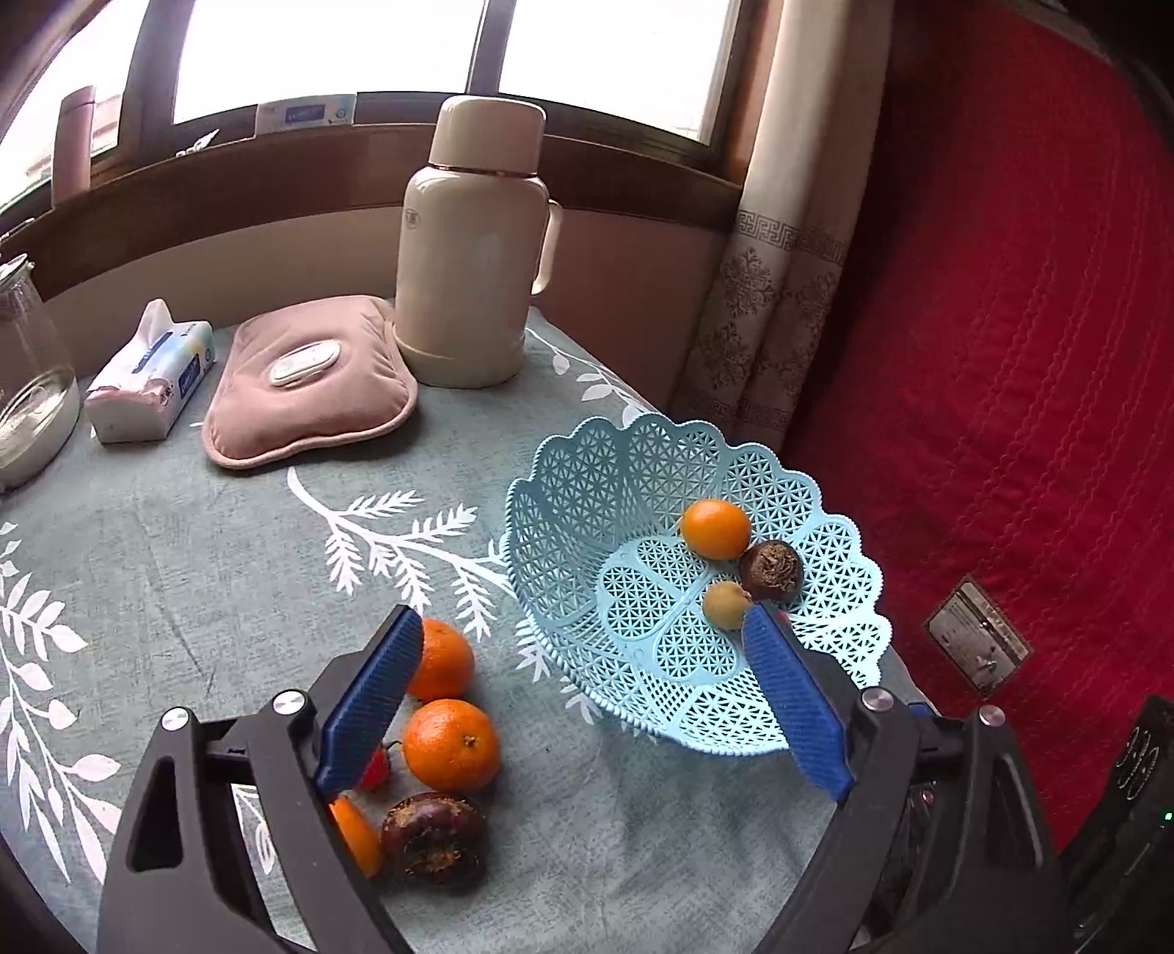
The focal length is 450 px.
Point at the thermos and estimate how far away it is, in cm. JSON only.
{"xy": [469, 242], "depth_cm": 30.2}
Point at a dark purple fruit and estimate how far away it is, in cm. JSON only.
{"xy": [435, 837], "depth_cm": 11.9}
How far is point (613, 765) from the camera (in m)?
0.18
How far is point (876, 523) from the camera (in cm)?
86.4
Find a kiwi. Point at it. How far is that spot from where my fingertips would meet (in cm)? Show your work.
Where the fingertips would meet: pixel (581, 602), depth ~ 13.1 cm
Kiwi: pixel (725, 603), depth ~ 23.0 cm
Forward = object depth - fingertip depth = 23.0 - 13.1 = 9.9 cm
Right of the fingertips ~ 7.8 cm
Down from the fingertips ~ 2.9 cm
Straight-line distance = sqrt(forward**2 + right**2 + down**2) = sqrt(9.9**2 + 7.8**2 + 2.9**2) = 12.9 cm
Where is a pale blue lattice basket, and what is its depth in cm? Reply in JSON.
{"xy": [587, 514], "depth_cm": 27.1}
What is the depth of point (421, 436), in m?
0.31
